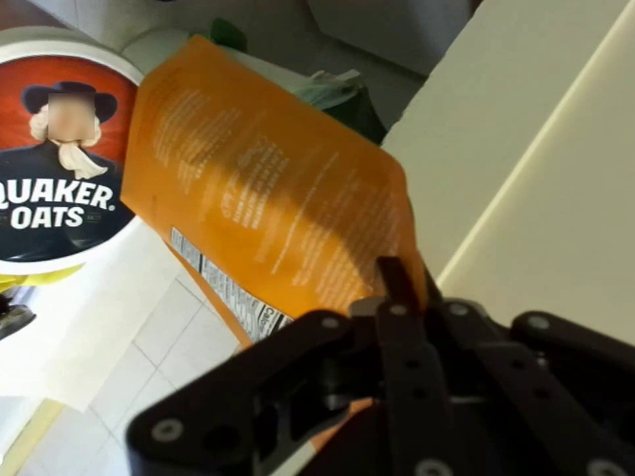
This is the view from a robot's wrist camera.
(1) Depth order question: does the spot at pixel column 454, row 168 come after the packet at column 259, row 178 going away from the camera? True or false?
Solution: True
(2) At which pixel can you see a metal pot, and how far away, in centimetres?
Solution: I don't see any metal pot in this image.
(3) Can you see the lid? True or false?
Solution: True
